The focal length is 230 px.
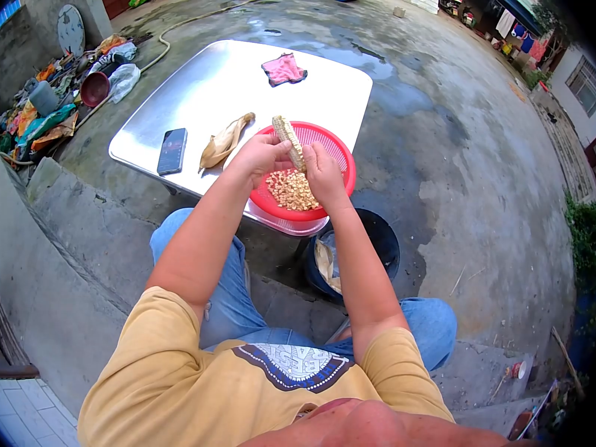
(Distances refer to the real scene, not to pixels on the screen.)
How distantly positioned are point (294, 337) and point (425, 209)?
1.103 m

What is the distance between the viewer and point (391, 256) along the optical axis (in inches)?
30.00

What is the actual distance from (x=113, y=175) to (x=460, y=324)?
218.8 centimetres

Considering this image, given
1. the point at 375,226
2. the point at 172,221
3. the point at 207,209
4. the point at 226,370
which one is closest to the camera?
the point at 226,370

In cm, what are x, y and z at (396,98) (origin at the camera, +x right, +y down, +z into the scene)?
(81.5, -99.2, 152.7)

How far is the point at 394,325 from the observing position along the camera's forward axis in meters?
0.329

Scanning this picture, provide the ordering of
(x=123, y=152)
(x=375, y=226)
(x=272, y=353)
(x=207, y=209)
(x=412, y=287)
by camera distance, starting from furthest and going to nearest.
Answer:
(x=412, y=287), (x=375, y=226), (x=123, y=152), (x=207, y=209), (x=272, y=353)

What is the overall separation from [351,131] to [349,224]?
394 mm

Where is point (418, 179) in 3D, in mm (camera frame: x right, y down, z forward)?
(741, -266, 1250)

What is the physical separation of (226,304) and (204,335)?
3.07 inches

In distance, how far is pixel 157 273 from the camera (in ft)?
0.926

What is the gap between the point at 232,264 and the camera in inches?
16.67

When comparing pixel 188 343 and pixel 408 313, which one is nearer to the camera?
pixel 188 343

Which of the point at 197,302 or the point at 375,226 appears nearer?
the point at 197,302

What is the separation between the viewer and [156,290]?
0.854 feet

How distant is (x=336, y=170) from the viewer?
0.399m

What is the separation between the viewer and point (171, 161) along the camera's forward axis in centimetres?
54.2

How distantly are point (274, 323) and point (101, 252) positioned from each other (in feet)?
2.577

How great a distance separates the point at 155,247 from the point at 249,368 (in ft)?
0.929

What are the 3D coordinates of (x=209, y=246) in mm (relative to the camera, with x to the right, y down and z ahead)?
(-129, 34, 316)

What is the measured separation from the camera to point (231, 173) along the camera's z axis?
0.328 m

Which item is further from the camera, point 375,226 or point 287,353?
point 375,226

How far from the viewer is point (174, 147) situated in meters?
0.555
